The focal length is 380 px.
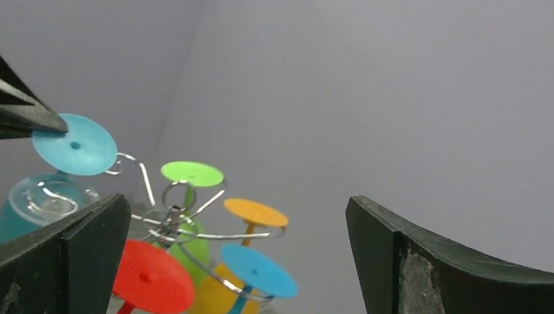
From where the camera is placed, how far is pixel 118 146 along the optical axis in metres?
0.887

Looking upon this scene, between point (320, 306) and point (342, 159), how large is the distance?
12.21 inches

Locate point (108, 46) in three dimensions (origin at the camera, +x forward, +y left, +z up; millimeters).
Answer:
(737, 340, 222)

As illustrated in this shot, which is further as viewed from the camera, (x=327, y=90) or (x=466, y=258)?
(x=327, y=90)

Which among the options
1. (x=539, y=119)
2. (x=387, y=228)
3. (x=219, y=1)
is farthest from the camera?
(x=219, y=1)

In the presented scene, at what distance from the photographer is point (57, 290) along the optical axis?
3.57 inches

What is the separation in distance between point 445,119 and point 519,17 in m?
0.185

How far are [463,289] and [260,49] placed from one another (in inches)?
31.95

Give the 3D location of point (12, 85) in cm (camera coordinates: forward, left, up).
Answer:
(31.4, 23.2, 6.2)

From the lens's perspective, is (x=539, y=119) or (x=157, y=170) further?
(x=157, y=170)

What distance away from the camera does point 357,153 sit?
74.4 centimetres

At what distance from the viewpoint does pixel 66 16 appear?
638mm

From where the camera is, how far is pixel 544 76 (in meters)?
0.598

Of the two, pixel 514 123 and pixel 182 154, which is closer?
pixel 514 123

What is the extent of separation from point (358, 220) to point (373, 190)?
62.1 cm

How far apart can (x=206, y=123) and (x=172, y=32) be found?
22.4 cm

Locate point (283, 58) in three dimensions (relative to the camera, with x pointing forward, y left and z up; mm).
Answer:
(809, -13, 211)

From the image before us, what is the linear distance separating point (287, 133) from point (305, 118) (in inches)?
2.09

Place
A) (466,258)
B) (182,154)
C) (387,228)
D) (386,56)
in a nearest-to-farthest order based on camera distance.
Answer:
(466,258), (387,228), (386,56), (182,154)

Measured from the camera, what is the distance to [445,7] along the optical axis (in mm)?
654

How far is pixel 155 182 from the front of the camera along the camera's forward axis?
1006mm

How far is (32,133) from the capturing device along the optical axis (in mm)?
315

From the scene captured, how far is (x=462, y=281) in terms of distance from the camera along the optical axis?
0.231 feet
